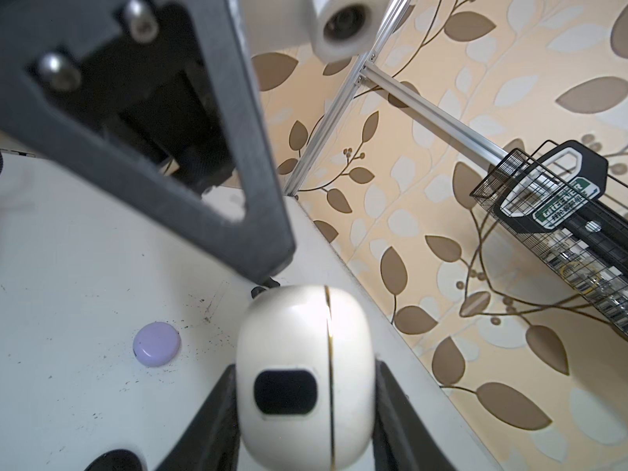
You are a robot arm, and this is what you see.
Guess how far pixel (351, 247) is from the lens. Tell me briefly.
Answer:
It's 786 millimetres away.
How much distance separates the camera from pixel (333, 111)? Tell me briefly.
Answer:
The depth is 801 millimetres.
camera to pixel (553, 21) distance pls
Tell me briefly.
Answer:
517 millimetres from the camera.
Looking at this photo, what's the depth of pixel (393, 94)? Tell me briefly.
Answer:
696 millimetres.
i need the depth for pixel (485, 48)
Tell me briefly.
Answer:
The camera is 586 millimetres from pixel (485, 48).
